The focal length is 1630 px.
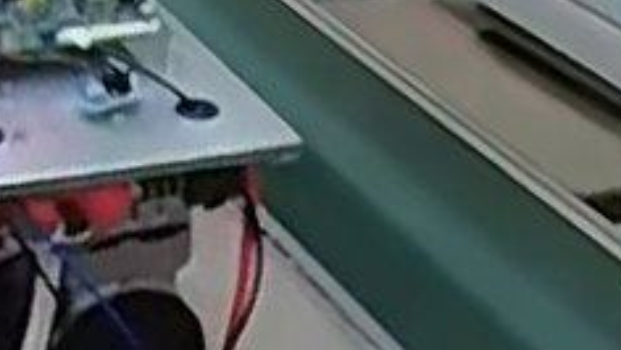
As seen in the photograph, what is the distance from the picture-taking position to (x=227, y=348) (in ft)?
3.876

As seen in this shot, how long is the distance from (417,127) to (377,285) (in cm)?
32.2

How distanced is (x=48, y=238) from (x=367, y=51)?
1422mm

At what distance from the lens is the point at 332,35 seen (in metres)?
2.506

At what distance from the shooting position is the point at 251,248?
120.7 cm

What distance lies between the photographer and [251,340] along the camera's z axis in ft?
3.898

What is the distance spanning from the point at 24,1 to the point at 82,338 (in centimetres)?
25.1

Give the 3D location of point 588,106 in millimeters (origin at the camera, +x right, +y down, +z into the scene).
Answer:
(380, -94, 2289)

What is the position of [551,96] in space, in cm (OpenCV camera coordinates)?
(33.5, -11.0, 232.1)

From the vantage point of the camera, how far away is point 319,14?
2.520 m

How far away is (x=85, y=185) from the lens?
102.9 centimetres

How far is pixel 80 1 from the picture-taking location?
120.4 cm

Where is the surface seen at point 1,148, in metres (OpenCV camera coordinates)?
(-0.199, -0.017, 1.038)

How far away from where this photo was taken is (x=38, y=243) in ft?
3.554

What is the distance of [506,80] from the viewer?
2397mm
